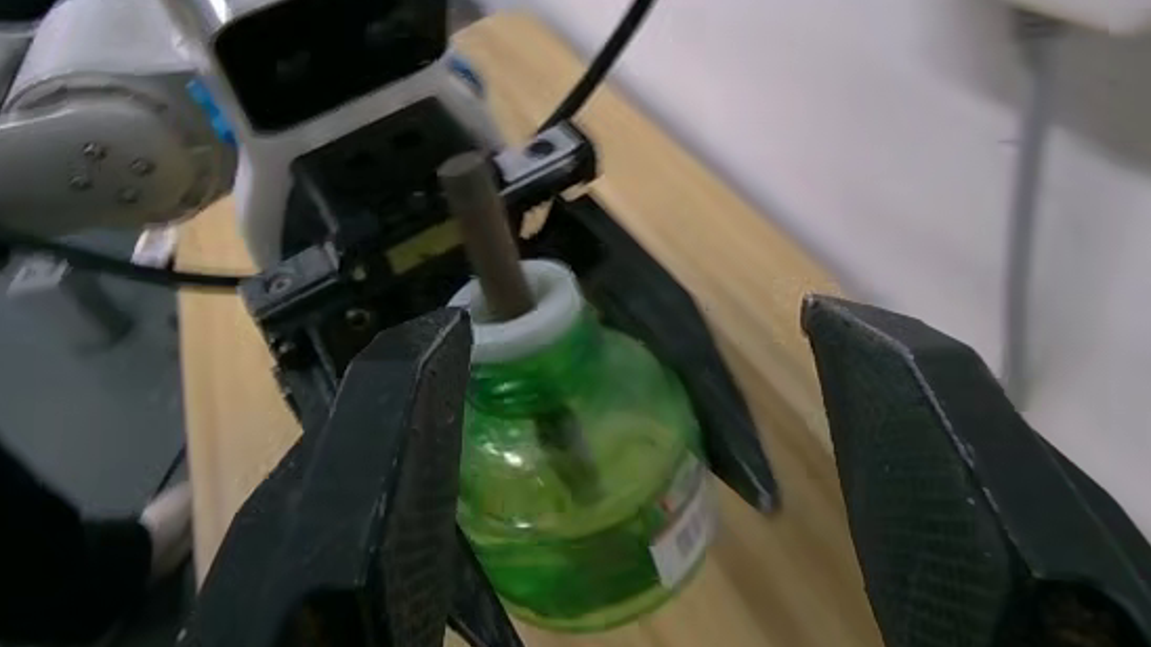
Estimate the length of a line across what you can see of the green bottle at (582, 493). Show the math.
Physical span ≈ 6.2 cm
Edge pixels: (528, 264), (614, 624)
Span in pixels = sqrt((614 - 528)^2 + (624 - 264)^2) = 370 px
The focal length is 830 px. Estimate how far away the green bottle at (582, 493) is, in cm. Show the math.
Depth = focal length * physical span / span in pixels = 830 * 6.2 / 370 = 13.9 cm
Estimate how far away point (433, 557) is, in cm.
7.5
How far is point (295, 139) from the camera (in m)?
0.163
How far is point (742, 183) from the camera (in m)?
0.499
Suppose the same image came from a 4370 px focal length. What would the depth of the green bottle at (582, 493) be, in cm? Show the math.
Depth = focal length * physical span / span in pixels = 4370 * 6.2 / 370 = 73.2 cm
